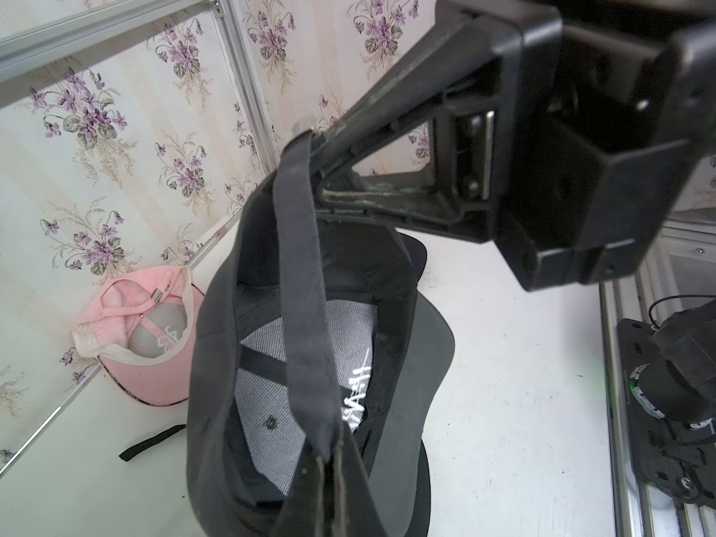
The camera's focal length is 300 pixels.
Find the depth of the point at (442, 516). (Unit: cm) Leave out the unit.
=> 34.0
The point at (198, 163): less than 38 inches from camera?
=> yes
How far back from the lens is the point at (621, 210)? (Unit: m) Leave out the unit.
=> 0.081
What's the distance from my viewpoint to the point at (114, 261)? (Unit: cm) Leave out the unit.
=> 51.3
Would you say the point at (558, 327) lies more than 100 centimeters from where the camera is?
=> no
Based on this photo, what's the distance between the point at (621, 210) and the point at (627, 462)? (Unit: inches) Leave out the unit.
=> 16.6
